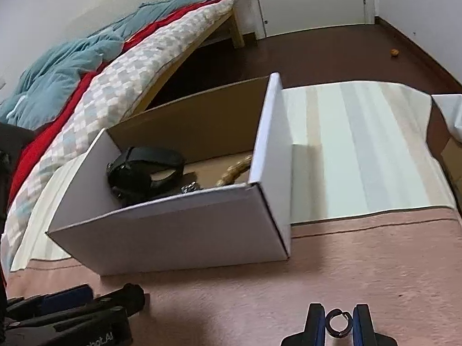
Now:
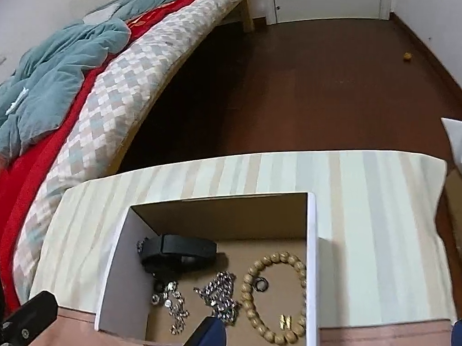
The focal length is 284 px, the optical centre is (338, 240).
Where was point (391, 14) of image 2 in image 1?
[376, 18]
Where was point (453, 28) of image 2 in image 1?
[434, 17]
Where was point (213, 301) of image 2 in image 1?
hidden
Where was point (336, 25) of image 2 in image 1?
[323, 33]
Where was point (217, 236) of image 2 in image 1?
[187, 156]
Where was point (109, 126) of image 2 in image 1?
[102, 113]
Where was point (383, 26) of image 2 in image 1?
[370, 30]
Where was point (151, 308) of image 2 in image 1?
hidden
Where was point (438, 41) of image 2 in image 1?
[422, 34]
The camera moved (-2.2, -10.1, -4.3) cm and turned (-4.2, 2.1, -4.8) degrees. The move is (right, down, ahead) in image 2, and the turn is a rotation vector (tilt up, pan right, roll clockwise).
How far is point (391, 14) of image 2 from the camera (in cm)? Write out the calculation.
Same point in image 1: (376, 18)
Lens distortion: too large to triangulate
Depth ≈ 159.6 cm
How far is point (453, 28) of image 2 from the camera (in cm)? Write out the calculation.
Same point in image 1: (434, 17)
Lens distortion: too large to triangulate
Depth ≈ 92.4 cm
